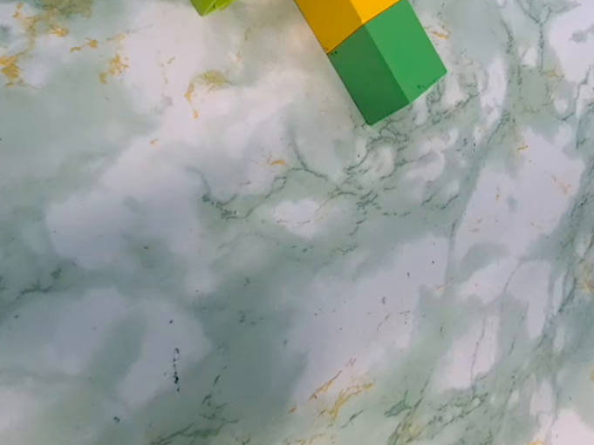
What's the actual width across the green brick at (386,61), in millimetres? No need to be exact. The estimated width of the green brick at (386,61) is 43 mm.
